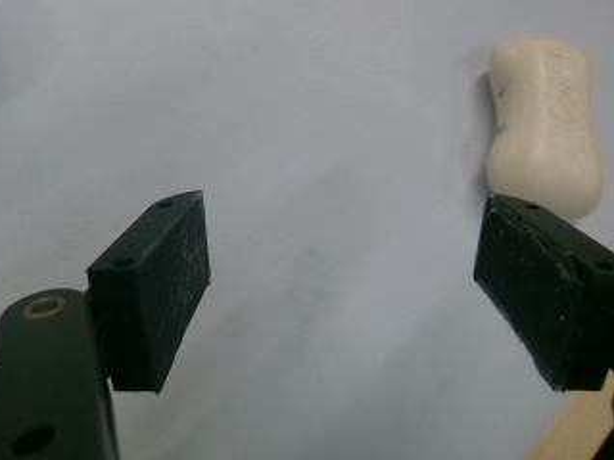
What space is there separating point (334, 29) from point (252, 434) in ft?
0.619

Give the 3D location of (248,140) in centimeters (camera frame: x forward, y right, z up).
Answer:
(18.1, -2.5, 3.9)

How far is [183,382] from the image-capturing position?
0.472ft

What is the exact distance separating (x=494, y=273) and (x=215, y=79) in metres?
0.148

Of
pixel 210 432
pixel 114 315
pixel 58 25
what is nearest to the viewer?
pixel 114 315

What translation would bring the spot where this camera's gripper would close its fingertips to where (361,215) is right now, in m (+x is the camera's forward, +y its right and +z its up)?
(0.071, 0.016, 0.002)

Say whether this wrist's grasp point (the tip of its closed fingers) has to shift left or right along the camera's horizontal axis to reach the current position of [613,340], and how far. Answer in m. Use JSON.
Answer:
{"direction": "right", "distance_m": 0.047}

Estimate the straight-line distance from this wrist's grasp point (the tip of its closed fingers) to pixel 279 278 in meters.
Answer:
0.062

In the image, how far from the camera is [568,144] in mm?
170

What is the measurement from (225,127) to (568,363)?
0.152 metres

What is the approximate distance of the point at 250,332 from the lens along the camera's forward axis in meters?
0.153

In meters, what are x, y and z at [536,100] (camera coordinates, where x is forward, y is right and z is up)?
(0.179, 0.100, 0.057)

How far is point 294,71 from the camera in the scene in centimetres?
19.8

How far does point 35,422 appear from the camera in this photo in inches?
1.98

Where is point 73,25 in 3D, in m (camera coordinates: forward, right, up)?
(0.186, -0.103, 0.091)

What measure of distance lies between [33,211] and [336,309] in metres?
0.119

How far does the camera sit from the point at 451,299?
0.172m

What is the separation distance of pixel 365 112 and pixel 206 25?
0.283 ft

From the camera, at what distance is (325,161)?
18.4cm

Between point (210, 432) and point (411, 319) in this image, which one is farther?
point (411, 319)

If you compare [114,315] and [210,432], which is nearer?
[114,315]

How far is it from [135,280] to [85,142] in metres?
0.121

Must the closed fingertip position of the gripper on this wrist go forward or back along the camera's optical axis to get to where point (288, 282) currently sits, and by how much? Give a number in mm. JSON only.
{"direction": "forward", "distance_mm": 55}

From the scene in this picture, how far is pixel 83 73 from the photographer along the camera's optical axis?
17.9 cm

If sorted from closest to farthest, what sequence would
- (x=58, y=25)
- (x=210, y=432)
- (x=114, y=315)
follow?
1. (x=114, y=315)
2. (x=210, y=432)
3. (x=58, y=25)

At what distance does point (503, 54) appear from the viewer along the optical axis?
0.642ft
